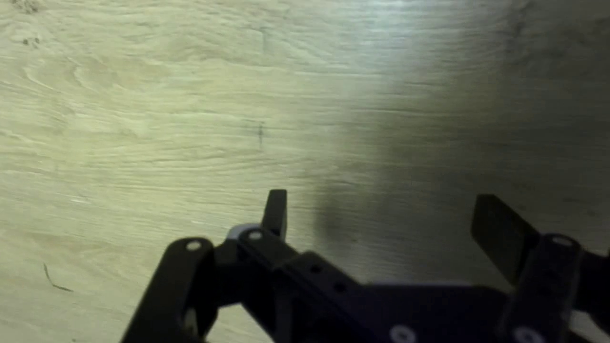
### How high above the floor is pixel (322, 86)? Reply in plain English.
Its height is 0.0 cm.

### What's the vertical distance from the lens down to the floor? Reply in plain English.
The camera is at 21.7 cm.

